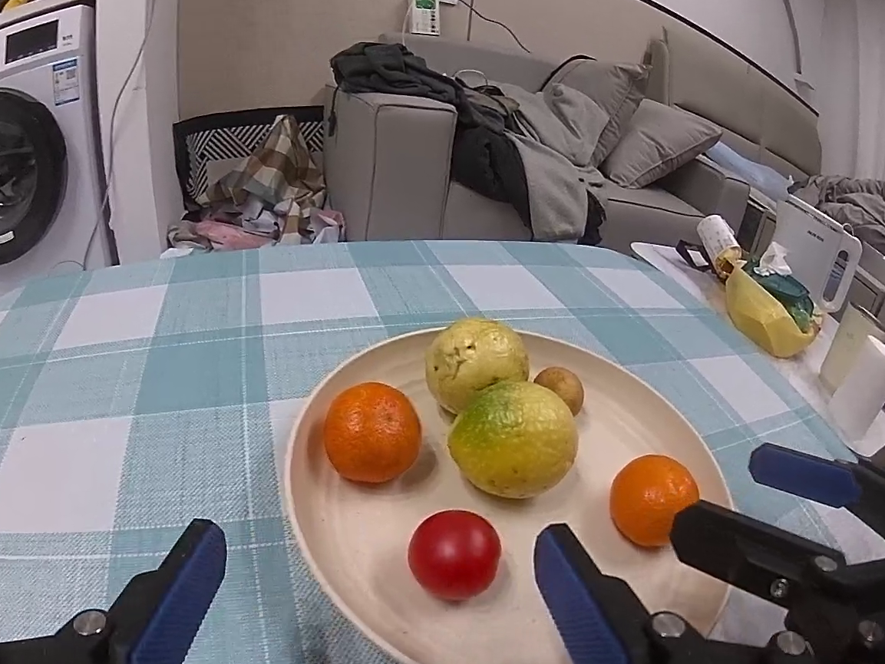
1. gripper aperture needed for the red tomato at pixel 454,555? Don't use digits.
four centimetres
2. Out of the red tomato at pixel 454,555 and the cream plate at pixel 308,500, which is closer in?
the red tomato
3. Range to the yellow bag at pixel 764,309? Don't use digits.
fifty-six centimetres
